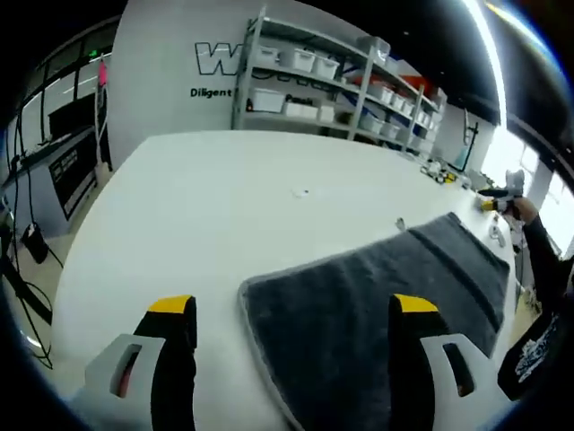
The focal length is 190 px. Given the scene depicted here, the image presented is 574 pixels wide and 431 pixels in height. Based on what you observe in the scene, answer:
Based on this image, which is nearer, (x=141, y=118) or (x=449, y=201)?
(x=449, y=201)

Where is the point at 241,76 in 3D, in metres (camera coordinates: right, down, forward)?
(-0.597, -1.699, 1.838)

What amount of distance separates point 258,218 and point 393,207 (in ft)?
1.123

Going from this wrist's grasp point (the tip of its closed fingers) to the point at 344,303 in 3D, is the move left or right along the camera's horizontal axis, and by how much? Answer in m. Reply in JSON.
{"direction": "right", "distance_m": 0.065}

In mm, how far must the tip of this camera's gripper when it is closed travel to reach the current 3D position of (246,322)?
78

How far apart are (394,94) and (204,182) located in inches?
130.75

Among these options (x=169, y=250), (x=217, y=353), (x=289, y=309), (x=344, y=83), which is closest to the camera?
(x=217, y=353)

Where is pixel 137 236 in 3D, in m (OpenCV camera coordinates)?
(-0.227, 0.032, 0.215)

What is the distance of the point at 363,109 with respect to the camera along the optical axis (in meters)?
2.994

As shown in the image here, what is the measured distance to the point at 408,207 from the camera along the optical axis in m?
0.463

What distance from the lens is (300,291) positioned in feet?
0.656

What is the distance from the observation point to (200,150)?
531 millimetres

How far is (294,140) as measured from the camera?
800mm

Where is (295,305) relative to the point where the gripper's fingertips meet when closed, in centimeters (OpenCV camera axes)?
(0.8, 4.5, 6.0)

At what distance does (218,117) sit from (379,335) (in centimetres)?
260.3

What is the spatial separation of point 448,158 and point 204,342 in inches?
251.28

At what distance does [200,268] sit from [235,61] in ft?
8.432

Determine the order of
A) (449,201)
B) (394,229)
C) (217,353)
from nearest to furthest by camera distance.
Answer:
(217,353)
(394,229)
(449,201)

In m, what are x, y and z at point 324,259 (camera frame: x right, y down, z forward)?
(0.046, 0.061, 0.252)

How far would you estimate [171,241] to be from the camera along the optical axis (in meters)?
0.226

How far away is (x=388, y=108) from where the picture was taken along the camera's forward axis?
8.118 feet

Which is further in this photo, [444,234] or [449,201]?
[449,201]

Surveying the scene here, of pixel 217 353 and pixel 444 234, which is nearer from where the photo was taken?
pixel 217 353

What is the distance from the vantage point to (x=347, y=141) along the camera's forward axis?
1072mm

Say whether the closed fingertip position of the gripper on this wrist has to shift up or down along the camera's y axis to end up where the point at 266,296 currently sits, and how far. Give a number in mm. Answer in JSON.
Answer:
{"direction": "down", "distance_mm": 35}

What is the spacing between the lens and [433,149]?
433.6cm

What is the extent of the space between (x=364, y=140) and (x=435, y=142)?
3.293 meters
